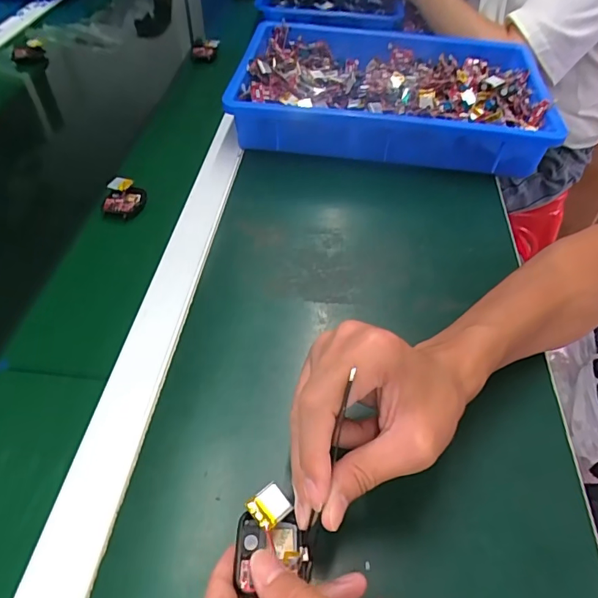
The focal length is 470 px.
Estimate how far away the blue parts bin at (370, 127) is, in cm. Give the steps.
Opposite edges: (223, 93), (566, 129)
Actual span ≈ 44.8 cm
Apparent span = √((566 - 223)² + (129 - 93)²) = 345 px
Distance from the camera = focal length · actual span / apparent span = 470 · 44.8 / 345 = 61.0 cm
